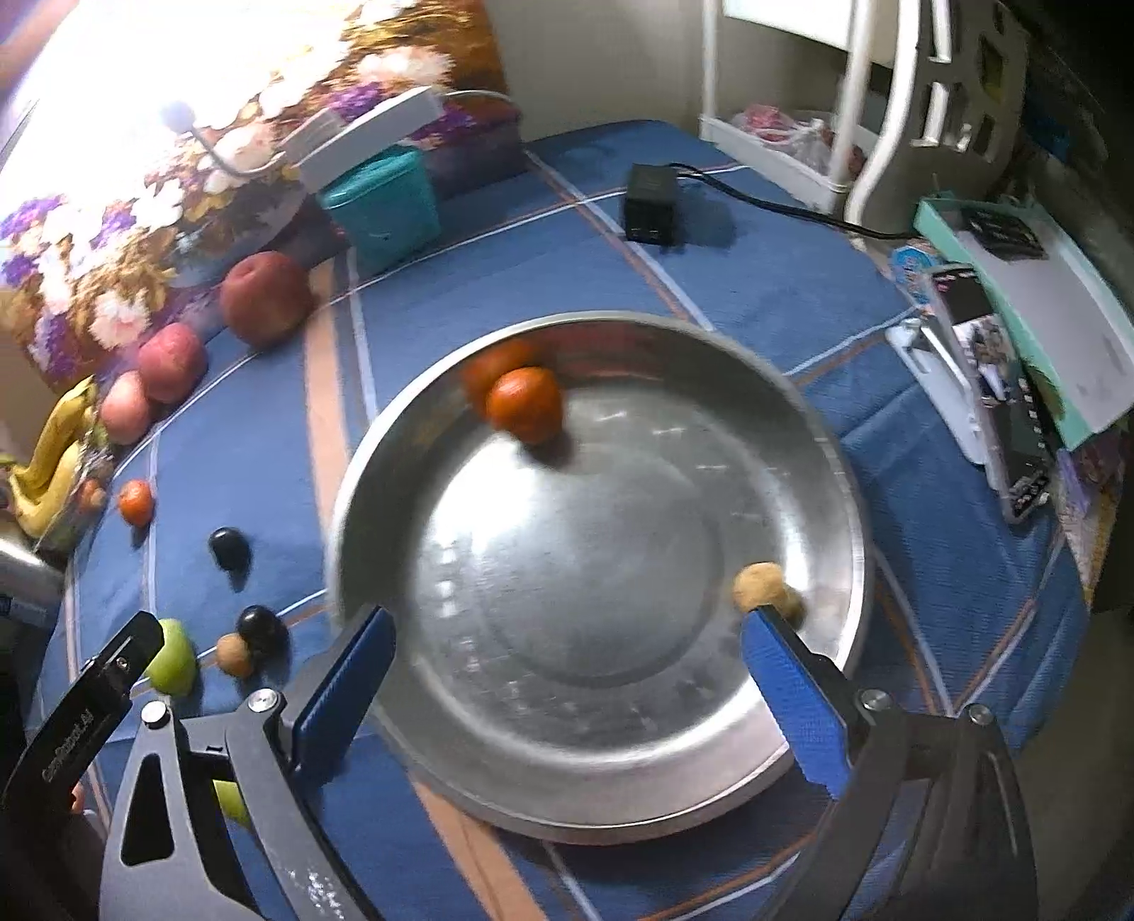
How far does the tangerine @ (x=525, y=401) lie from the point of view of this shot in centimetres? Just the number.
19.4
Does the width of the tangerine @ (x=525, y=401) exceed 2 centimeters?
Yep
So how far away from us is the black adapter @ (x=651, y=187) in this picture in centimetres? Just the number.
24.6
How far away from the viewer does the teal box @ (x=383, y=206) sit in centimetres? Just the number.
25.0
